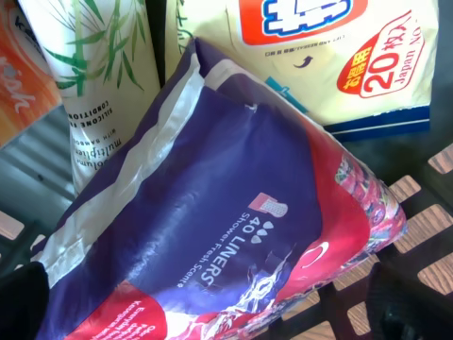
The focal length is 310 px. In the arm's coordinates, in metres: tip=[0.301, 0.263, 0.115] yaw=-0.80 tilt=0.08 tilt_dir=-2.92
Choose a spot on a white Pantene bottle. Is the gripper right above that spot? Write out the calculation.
White Pantene bottle: at (92, 32)
Going straight down, the gripper lands at: (199, 265)
Gap right in the image: about -0.042 m
Gap up in the image: about 0.064 m
Image right, in the arm's axes = (cos(yaw), sin(yaw)) = (cos(-0.80), sin(-0.80)) = (0.697, -0.717)
Image up, in the arm's axes = (-sin(yaw), cos(yaw)) = (0.717, 0.697)
Move = gap right * image right + gap up * image up = -0.042 * (0.697, -0.717) + 0.064 * (0.717, 0.697) = (0.017, 0.075) m
New position = tip + move = (0.301, 0.263) + (0.017, 0.075) = (0.318, 0.338) m
Length of the move = sqrt(0.017^2 + 0.075^2) = 0.077 m
Lined up (within 0.02 m)? 0.077 >= 0.02, so no
